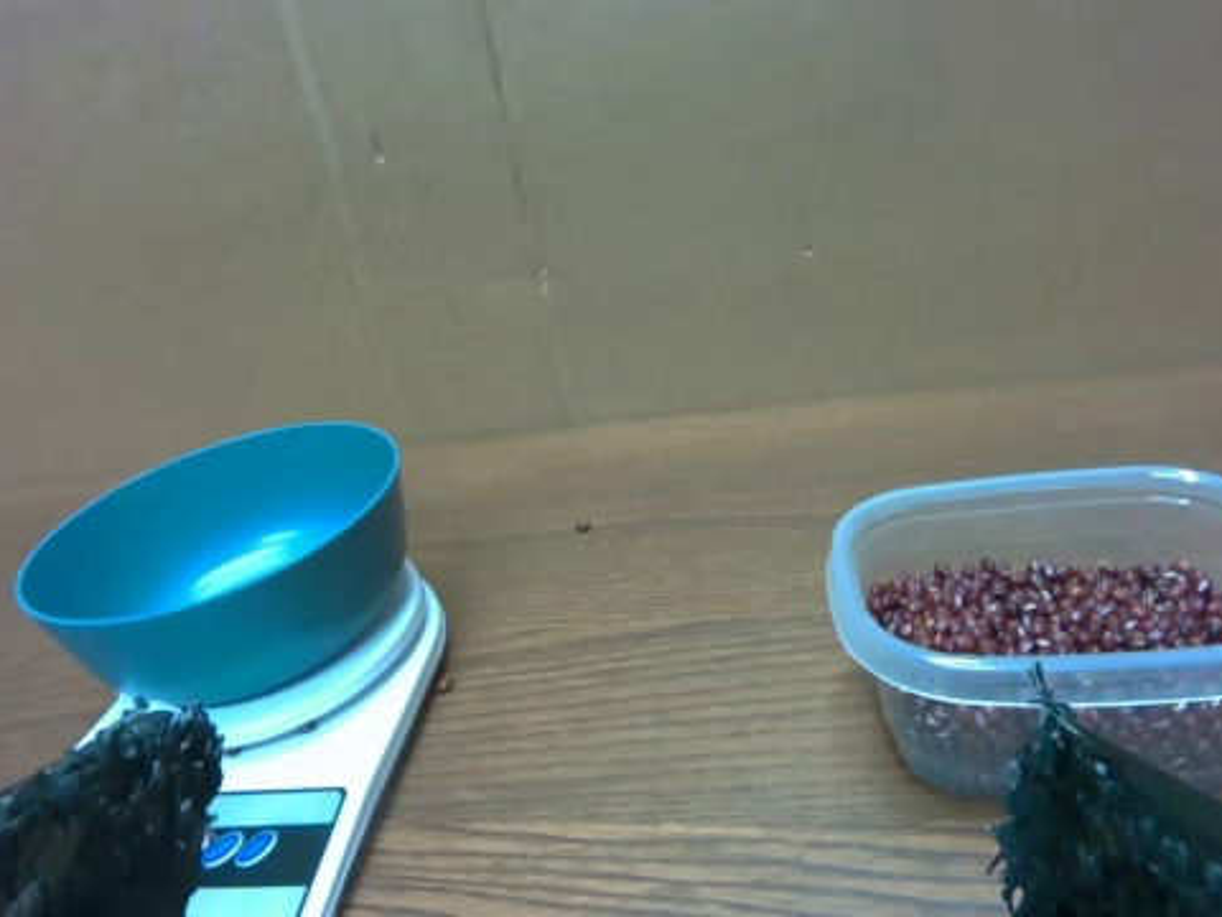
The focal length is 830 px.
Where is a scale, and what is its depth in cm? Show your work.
Location: (314, 739)
Opposite edges: (222, 706), (390, 779)
Size in pixels = √((390 - 222)² + (779 - 706)²) = 183 px
Physical size ≈ 7.8 cm
Distance from the camera = focal length × physical size / size in pixels = 830 × 7.8 / 183 = 35.4 cm
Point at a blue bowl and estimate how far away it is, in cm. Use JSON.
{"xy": [253, 587], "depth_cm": 31.0}
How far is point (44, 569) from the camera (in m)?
0.362
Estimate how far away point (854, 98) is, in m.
0.524
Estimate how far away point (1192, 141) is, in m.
0.506
